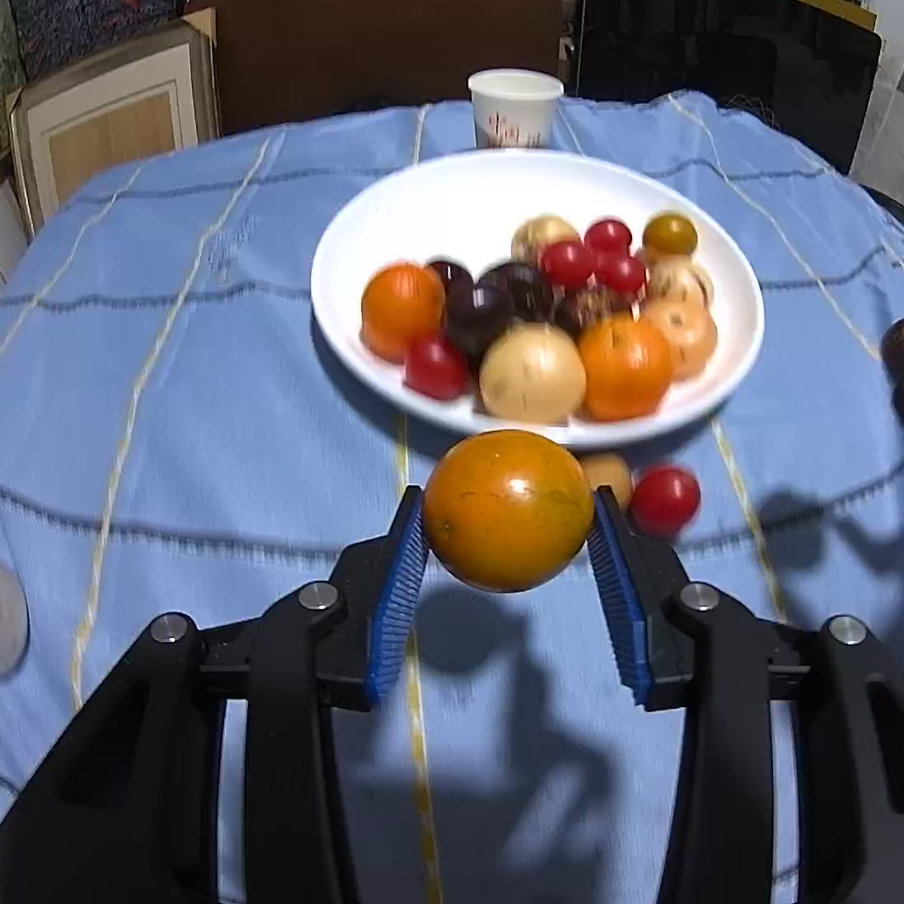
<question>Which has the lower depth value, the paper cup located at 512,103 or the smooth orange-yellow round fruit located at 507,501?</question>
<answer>The smooth orange-yellow round fruit</answer>
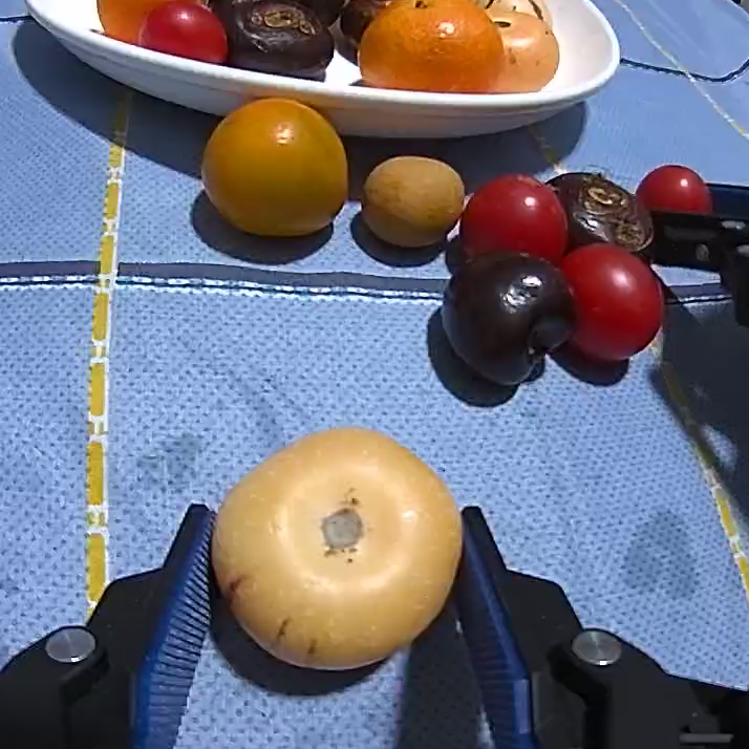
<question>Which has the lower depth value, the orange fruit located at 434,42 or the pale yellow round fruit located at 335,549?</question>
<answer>The pale yellow round fruit</answer>
